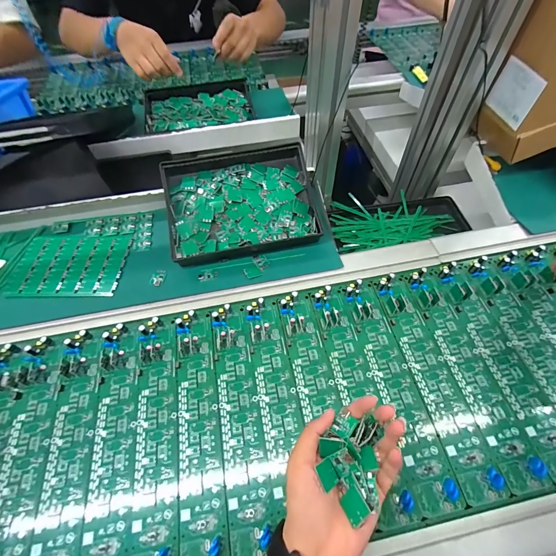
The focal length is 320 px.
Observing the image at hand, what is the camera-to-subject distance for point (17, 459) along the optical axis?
0.358 metres

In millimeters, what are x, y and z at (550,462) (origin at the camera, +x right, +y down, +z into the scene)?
(294, 200, 341)

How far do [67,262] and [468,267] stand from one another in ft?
2.039

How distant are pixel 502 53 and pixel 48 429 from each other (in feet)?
2.625

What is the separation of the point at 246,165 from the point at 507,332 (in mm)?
458

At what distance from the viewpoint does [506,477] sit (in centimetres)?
33.4

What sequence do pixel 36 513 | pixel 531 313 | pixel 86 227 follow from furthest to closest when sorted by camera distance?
pixel 86 227
pixel 531 313
pixel 36 513

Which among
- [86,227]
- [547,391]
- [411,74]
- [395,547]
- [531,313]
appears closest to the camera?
[395,547]

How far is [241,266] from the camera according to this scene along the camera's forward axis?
0.480 metres

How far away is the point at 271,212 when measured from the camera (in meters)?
0.507

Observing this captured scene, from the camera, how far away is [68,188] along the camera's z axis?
2.198 ft

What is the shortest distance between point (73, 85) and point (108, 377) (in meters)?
0.834

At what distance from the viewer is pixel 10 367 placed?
0.423 metres

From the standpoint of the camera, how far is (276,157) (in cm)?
53.9

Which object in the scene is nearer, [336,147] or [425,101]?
[336,147]

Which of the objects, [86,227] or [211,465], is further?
[86,227]

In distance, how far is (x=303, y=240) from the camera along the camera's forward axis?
1.624 feet

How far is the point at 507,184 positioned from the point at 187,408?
0.738 m

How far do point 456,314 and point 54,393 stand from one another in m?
0.541

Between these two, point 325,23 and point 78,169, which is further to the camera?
point 78,169

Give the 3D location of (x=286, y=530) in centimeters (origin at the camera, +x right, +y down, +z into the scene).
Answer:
(0.7, 19.7, 24.7)

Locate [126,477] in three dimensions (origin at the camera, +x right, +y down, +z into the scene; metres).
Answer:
(-0.165, 0.218, 0.344)

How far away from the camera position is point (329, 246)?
1.623ft
